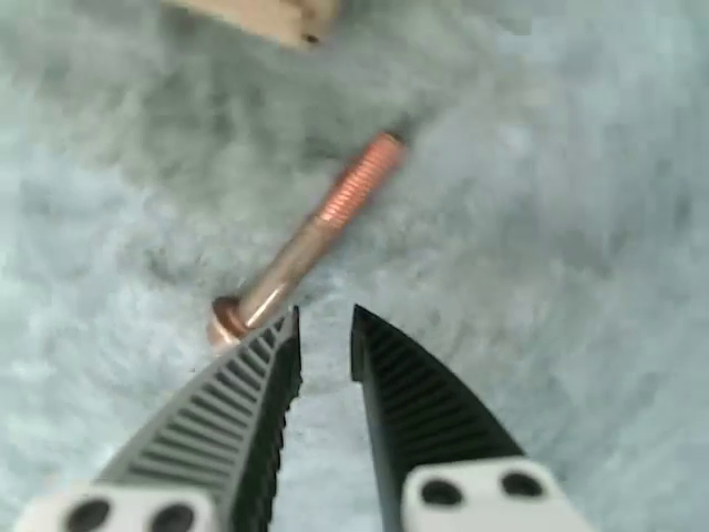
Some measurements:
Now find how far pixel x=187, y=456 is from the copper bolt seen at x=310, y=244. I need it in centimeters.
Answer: 7.3 cm
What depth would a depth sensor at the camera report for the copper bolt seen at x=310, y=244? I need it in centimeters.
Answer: 14.4 cm
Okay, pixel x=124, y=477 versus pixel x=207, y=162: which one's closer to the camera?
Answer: Pixel x=124, y=477
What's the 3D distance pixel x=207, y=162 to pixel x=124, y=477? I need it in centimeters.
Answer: 8.7 cm
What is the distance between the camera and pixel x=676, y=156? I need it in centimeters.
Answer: 13.2 cm
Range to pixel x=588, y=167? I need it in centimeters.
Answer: 13.4 cm
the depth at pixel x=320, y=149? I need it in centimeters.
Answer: 13.6 cm
